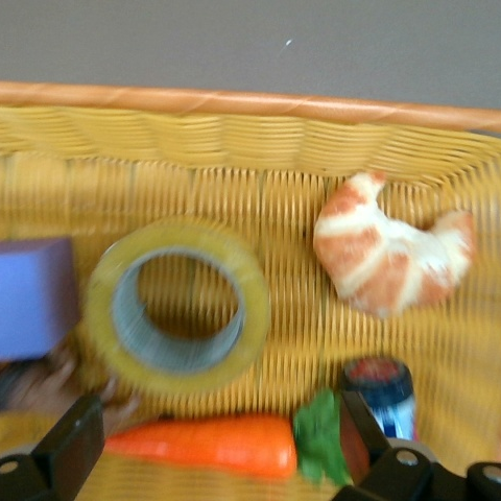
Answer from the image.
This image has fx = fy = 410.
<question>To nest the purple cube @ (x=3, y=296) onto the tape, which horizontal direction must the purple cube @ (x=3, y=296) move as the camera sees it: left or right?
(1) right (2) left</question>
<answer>1</answer>
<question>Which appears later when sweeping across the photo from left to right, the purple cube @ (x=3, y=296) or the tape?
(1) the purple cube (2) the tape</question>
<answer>2</answer>
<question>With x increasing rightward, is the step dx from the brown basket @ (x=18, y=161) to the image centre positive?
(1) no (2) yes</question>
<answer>2</answer>
